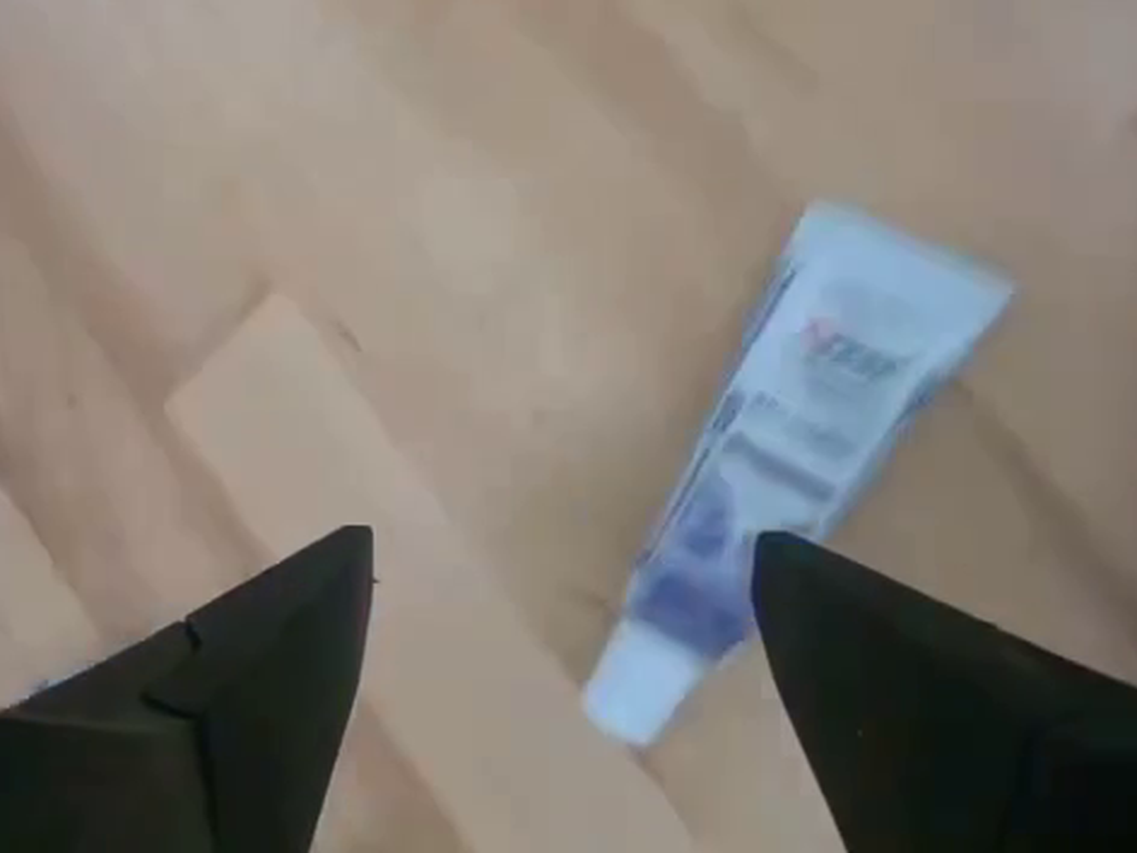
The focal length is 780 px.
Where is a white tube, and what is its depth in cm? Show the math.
Location: (776, 459)
Opposite edges: (595, 664), (918, 241)
Size in pixels = sqrt((918 - 595)^2 + (664 - 241)^2) = 532 px
Actual size ≈ 9.4 cm
Depth = focal length * actual size / size in pixels = 780 * 9.4 / 532 = 13.8 cm
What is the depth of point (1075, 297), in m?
0.133
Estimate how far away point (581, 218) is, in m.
0.155
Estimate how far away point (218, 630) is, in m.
0.074
